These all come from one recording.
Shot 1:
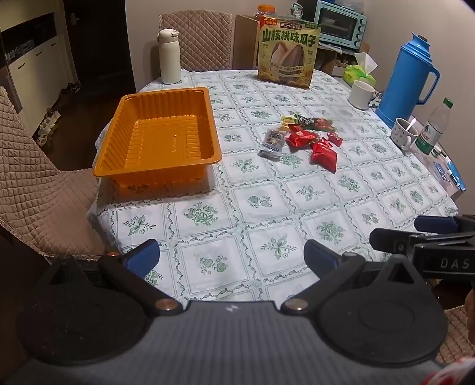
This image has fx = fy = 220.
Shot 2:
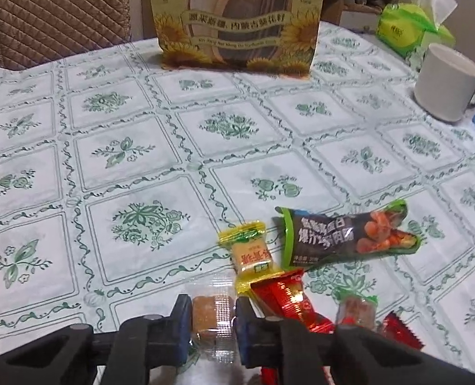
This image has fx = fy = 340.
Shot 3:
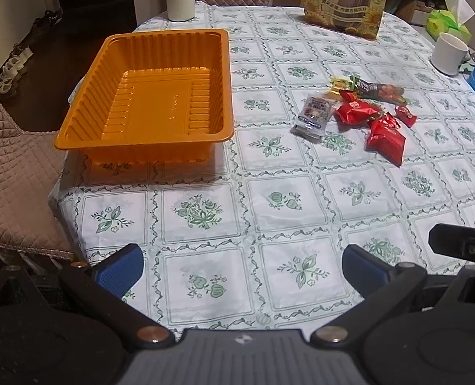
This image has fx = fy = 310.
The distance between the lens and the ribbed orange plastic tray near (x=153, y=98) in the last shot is 45 cm.
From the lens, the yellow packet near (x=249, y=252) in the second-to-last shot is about 21 cm away.
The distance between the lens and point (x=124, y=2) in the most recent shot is 242 cm.
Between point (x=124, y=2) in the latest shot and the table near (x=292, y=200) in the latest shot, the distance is 301 cm.
